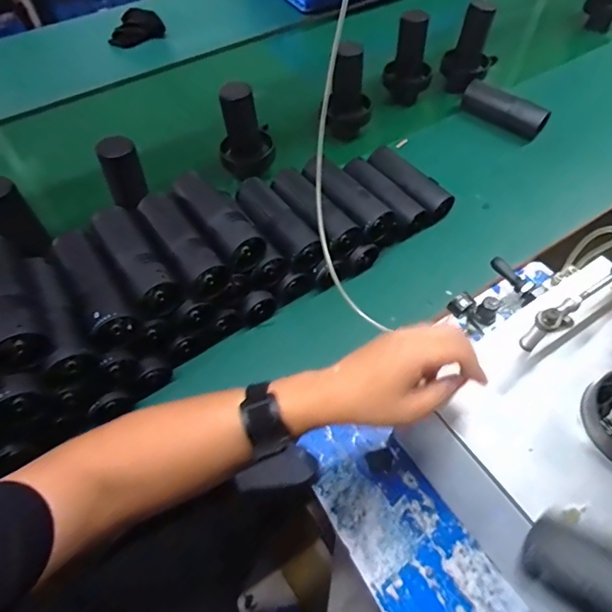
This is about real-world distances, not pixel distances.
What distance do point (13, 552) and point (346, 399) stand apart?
10.57 inches

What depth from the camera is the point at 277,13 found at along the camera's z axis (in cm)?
120.8

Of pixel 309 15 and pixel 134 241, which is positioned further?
pixel 309 15

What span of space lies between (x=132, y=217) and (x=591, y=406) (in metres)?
0.555

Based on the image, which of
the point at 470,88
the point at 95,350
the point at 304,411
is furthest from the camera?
the point at 470,88

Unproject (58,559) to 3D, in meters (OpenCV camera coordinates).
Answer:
(-0.194, 0.198, 0.360)

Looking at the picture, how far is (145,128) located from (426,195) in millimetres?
743

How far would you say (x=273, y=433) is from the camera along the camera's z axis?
39.7cm

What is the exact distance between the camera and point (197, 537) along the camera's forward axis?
0.623 meters

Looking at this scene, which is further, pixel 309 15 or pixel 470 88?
pixel 309 15

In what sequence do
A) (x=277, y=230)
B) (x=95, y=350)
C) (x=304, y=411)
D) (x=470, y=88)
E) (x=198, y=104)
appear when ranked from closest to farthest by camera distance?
(x=304, y=411), (x=95, y=350), (x=277, y=230), (x=470, y=88), (x=198, y=104)

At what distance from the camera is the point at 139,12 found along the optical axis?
1107 millimetres

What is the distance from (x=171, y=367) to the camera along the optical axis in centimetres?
62.4

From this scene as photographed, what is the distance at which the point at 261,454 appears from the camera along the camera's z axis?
0.398m

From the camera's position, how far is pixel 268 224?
65.0 cm

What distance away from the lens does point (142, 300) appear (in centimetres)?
53.0

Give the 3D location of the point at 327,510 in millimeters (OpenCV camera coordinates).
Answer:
(26, 244, 550)

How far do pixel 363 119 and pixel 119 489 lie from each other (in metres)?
0.777

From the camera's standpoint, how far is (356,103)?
87.8cm

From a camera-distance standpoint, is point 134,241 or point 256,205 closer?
point 134,241

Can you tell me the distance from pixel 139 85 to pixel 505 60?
4.464 ft

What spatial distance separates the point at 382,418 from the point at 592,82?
1.126 m

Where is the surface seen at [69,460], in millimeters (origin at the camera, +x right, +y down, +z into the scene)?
(-198, 129, 384)
